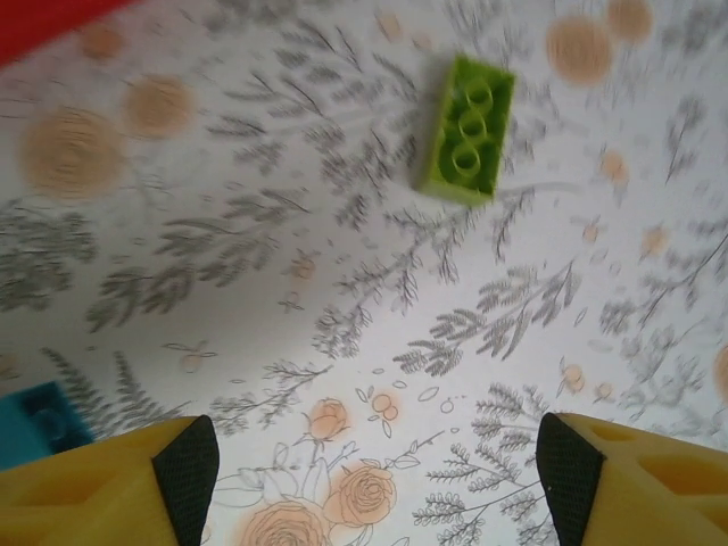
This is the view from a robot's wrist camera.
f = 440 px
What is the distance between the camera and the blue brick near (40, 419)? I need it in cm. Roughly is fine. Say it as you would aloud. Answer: Sixteen centimetres.
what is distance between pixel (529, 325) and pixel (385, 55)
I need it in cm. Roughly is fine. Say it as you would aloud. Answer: Fifteen centimetres.
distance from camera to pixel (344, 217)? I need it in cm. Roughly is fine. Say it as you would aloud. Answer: Twenty-one centimetres.
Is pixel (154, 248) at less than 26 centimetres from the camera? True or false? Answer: True.
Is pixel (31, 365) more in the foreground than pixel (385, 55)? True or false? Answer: True.
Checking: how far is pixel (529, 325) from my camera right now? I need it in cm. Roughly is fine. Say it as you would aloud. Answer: Twenty-two centimetres.
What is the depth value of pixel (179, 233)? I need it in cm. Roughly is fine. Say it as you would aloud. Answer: Twenty centimetres.
